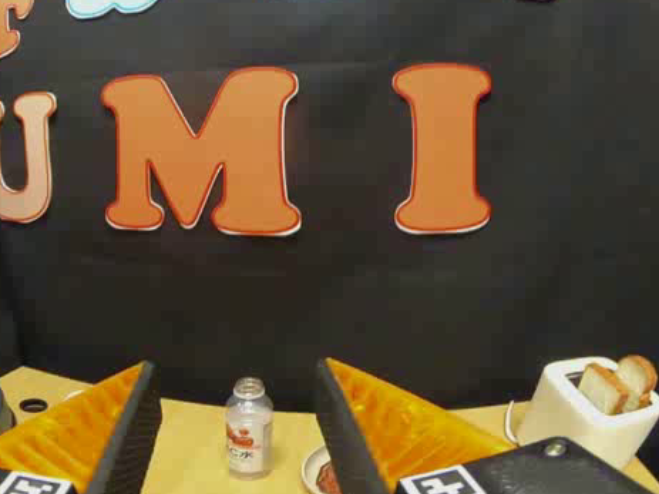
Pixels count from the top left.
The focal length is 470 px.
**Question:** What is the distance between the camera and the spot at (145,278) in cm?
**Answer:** 81.4

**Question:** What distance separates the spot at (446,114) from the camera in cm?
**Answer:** 71.8

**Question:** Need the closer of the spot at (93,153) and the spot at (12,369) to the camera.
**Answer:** spot at (93,153)

